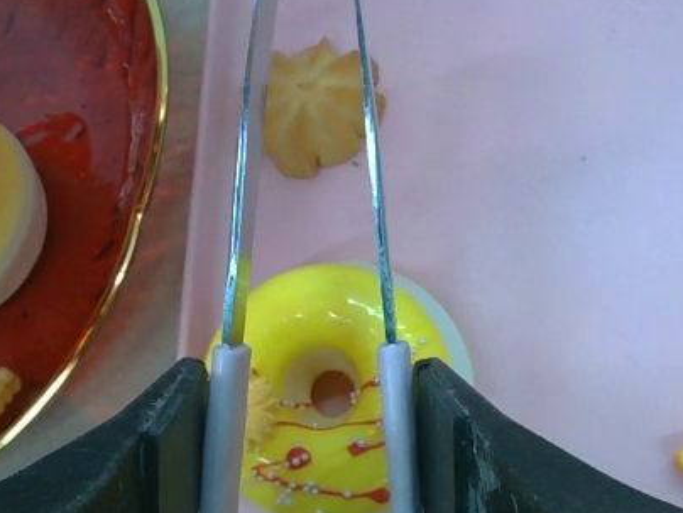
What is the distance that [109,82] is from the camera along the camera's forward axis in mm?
238

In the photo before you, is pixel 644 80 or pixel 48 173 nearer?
pixel 644 80

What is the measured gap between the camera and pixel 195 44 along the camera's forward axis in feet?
0.79

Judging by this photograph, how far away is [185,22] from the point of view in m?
0.24

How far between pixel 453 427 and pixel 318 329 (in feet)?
0.23

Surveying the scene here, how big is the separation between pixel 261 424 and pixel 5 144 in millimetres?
117

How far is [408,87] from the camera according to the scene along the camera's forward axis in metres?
0.22

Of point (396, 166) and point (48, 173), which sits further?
point (48, 173)

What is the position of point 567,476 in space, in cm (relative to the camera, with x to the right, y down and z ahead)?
(2.6, 2.6, 8.6)

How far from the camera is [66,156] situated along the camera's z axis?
236mm

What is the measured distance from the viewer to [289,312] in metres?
0.17

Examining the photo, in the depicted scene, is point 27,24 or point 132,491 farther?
point 27,24

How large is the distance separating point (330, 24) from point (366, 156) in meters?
0.05

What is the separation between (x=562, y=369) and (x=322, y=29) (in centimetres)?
12.5

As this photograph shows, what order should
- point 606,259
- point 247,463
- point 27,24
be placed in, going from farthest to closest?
point 27,24 → point 606,259 → point 247,463

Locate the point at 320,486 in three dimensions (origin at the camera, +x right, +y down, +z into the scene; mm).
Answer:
(-5, 52, 162)

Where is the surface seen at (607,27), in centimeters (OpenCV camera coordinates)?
(7.5, -6.4, 21.4)

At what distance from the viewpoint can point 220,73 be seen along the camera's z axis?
0.767ft

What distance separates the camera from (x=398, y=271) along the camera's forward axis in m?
0.20

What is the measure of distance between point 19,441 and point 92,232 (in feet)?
0.22

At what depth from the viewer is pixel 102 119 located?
0.775 feet

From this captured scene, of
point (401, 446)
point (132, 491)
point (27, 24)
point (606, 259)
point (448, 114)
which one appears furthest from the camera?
point (27, 24)

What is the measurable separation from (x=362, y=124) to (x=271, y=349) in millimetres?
78
